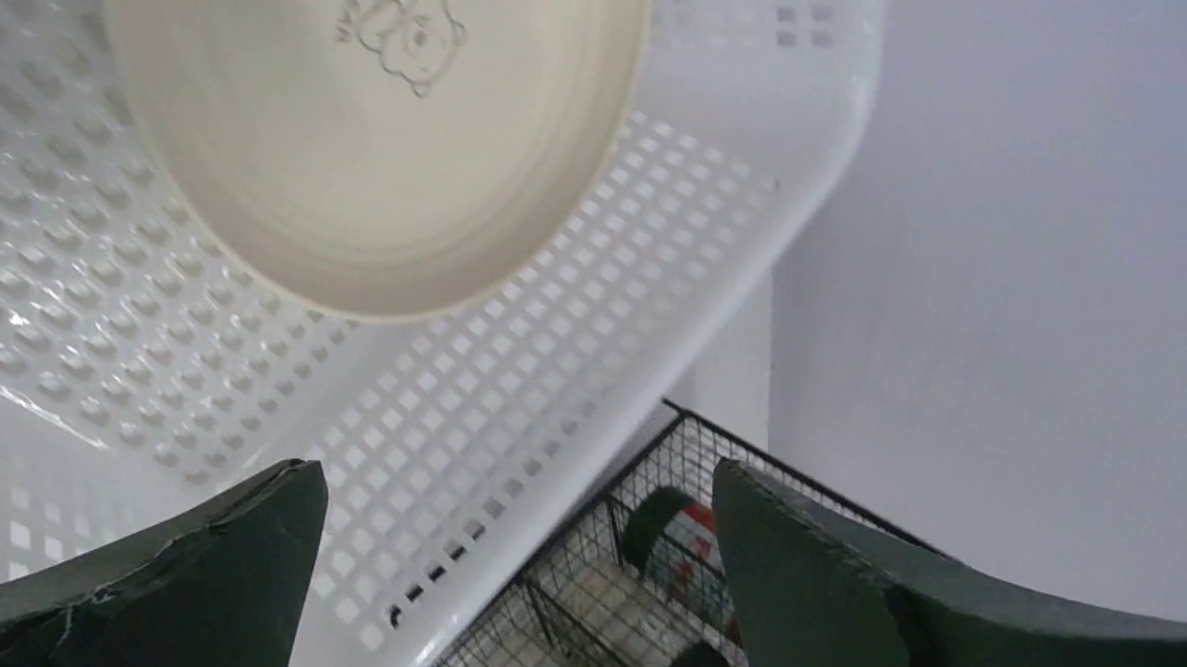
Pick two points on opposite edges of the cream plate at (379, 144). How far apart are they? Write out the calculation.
True size ≈ 16.4 cm
Opposite edges: (160, 159), (609, 159)
Apparent size = 609 - 160 = 449 px
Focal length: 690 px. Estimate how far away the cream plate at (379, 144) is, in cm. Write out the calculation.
Depth = focal length * true size / apparent size = 690 * 16.4 / 449 = 25.2 cm
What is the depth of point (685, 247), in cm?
28.3
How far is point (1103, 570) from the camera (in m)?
0.552
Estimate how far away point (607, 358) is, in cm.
27.2
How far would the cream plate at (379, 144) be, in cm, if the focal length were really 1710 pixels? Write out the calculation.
Depth = focal length * true size / apparent size = 1710 * 16.4 / 449 = 62.5 cm
